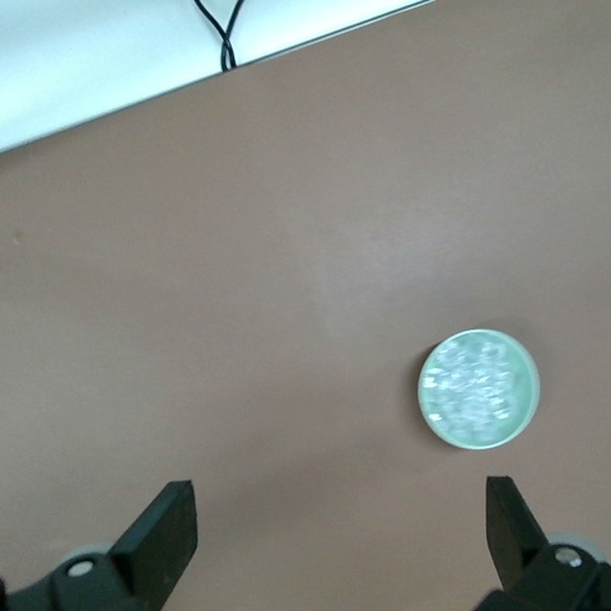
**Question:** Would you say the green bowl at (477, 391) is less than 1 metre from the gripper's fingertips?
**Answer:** Yes

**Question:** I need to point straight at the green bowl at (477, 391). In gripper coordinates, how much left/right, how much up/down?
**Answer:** 13.3 cm to the right; 8.2 cm down

